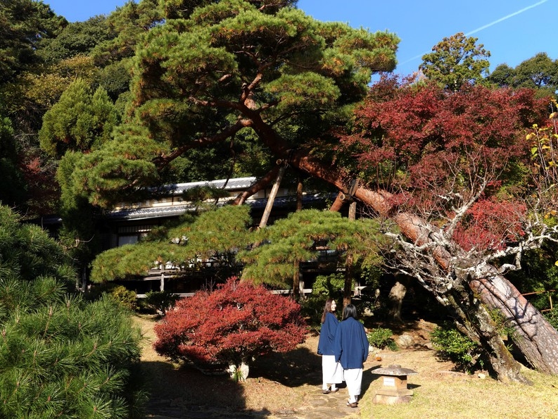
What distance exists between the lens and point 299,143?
497 inches

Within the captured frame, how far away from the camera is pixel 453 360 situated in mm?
8990

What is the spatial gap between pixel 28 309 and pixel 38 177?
18.3 meters

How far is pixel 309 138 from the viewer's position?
486 inches

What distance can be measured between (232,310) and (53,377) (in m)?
4.41

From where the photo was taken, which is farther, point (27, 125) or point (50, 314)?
point (27, 125)

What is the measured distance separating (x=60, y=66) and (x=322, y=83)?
23.5m

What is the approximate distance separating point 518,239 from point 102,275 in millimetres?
7763

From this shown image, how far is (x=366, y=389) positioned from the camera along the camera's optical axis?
25.1 feet

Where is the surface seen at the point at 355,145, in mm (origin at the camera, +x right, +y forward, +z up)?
(1596, 10891, 1337)

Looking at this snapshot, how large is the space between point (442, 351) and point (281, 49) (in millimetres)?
6482

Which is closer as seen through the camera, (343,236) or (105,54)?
(343,236)

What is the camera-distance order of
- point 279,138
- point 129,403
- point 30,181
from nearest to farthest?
1. point 129,403
2. point 279,138
3. point 30,181

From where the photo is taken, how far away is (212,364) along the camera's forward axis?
796cm

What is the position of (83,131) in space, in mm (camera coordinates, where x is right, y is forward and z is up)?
(-6588, 17209, 2630)

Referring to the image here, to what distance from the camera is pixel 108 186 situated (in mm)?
9571

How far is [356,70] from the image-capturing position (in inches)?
464

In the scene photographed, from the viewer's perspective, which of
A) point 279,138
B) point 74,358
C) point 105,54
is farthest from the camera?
point 105,54

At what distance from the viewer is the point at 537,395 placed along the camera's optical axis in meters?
6.79

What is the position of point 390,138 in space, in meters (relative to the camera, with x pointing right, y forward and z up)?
(2.13, 10.04, 1.36)

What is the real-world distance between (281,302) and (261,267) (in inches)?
30.6

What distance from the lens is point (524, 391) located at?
696 cm

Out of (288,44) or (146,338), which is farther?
(288,44)
